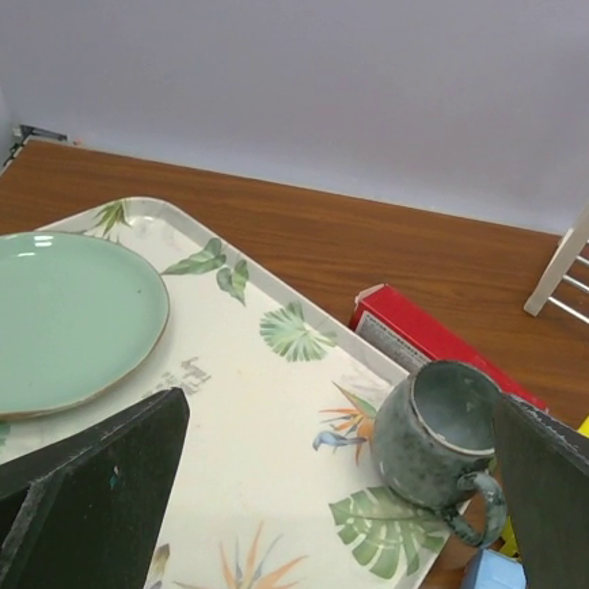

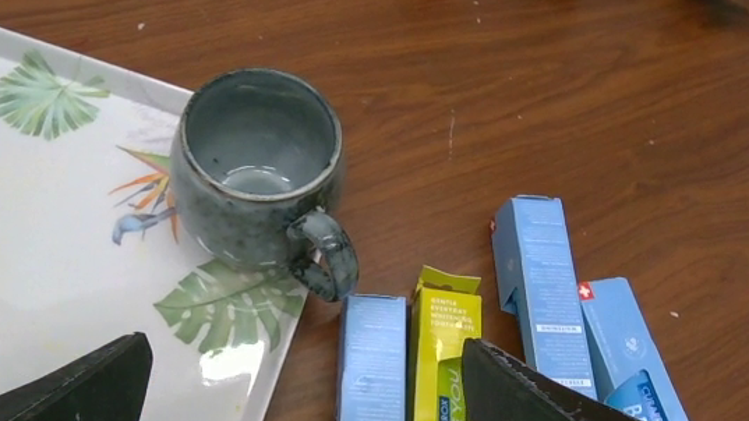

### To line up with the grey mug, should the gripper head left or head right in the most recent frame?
Left.

